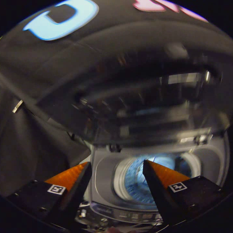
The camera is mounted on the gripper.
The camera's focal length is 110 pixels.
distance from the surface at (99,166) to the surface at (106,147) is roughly 7.1 cm
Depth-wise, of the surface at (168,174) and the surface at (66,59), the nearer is the surface at (168,174).
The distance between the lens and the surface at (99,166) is 27.7 cm.
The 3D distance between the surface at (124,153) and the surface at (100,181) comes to 12.5 cm.
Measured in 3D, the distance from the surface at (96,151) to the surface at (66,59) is 43.8 cm.
